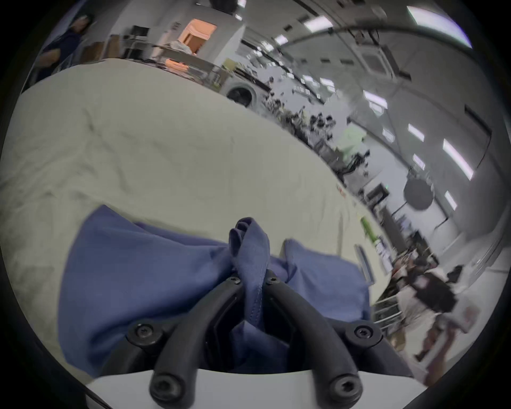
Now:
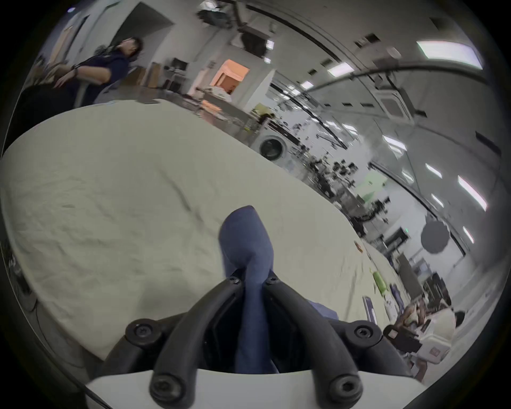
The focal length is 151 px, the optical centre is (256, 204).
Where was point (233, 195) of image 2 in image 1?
[155, 109]
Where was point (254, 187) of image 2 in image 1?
[192, 107]
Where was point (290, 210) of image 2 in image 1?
[244, 132]
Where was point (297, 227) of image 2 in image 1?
[252, 148]
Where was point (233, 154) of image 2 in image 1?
[178, 86]
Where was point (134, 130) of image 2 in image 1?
out of view
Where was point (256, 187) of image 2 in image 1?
[197, 108]
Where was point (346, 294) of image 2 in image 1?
[331, 239]
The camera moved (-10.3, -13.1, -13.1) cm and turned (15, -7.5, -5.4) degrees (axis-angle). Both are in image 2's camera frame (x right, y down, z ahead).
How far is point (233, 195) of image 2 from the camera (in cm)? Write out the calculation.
In image 1: (155, 109)
Lens distortion: too large to triangulate
Depth by eye ≈ 45.3 cm
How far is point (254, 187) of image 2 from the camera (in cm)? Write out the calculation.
In image 1: (192, 107)
Lens distortion: too large to triangulate
Depth by eye ≈ 57.6 cm
